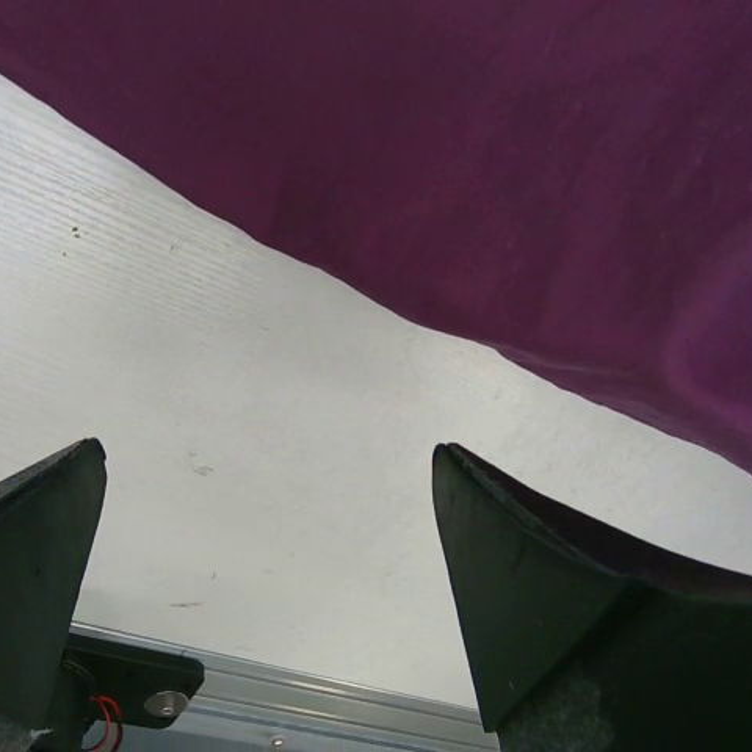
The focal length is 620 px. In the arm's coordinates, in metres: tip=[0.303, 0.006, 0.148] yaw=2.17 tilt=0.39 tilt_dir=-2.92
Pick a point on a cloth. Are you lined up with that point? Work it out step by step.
Cloth: at (550, 179)
Spot straight below the gripper: (238, 268)
Error right in the picture ≈ 0.116 m
Error up in the picture ≈ 0.041 m
Picture right, in the arm's axes = (cos(yaw), sin(yaw)) = (cos(2.17), sin(2.17)) = (-0.564, 0.826)
Picture up, in the arm's axes = (-sin(yaw), cos(yaw)) = (-0.826, -0.564)
Move = error right × picture right + error up × picture up = 0.116 × (-0.564, 0.826) + 0.041 × (-0.826, -0.564) = (-0.099, 0.073) m
Target = tip + move = (0.303, 0.006) + (-0.099, 0.073) = (0.204, 0.079) m
Length of the move = √((-0.099)² + 0.073²) = 0.123 m
Lined up (within 0.02 m)? 0.123 ≥ 0.02, so no
